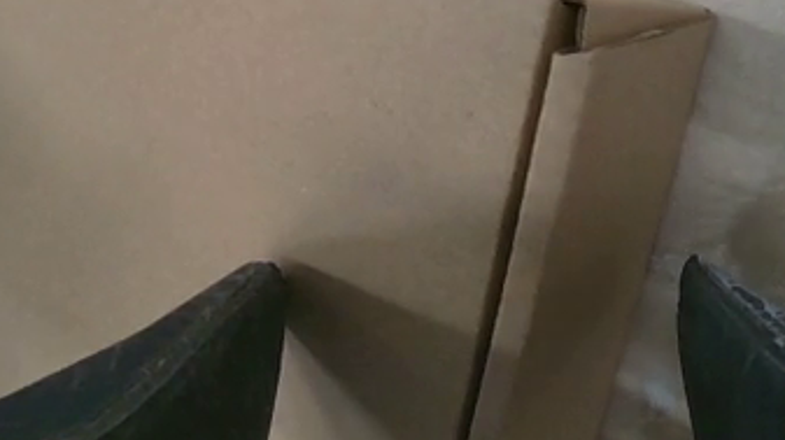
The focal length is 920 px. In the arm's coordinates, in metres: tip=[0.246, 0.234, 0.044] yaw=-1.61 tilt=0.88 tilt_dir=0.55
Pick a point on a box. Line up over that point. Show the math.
Box: pixel (157, 71)
Spot straight below the gripper: (480, 277)
Gap right in the picture: about -0.052 m
Gap up in the picture: about 0.033 m
Picture right, in the arm's axes = (cos(yaw), sin(yaw)) = (cos(-1.61), sin(-1.61)) = (-0.039, -0.999)
Picture up, in the arm's axes = (-sin(yaw), cos(yaw)) = (0.999, -0.039)
Move = gap right * picture right + gap up * picture up = -0.052 * (-0.039, -0.999) + 0.033 * (0.999, -0.039) = (0.035, 0.051) m
Target = tip + move = (0.246, 0.234) + (0.035, 0.051) = (0.281, 0.285) m
Distance to move = sqrt(0.035^2 + 0.051^2) = 0.062 m
Already lined up (within 0.02 m)? 0.062 >= 0.02, so no
